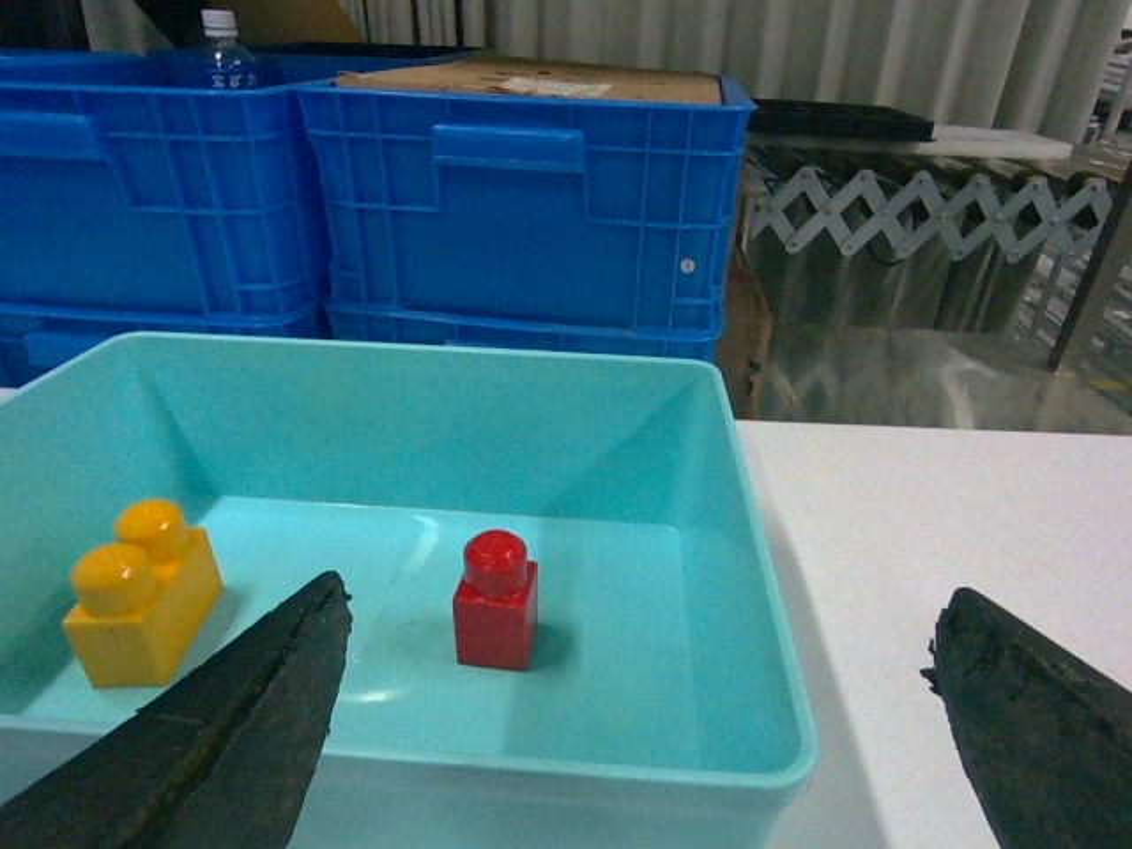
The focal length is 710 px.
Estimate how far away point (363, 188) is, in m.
0.51
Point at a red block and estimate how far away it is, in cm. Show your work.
Pixel: (497, 602)
Edge pixels: (495, 529), (495, 667)
Apparent size = 667 - 529 = 138 px
Real size ≈ 6.1 cm
Depth = focal length * real size / apparent size = 710 * 6.1 / 138 = 31.4 cm
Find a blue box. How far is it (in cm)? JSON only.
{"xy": [759, 584], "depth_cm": 22.1}
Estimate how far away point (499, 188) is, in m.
0.50
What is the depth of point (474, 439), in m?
0.39
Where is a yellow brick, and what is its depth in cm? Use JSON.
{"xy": [138, 591], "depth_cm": 27.5}
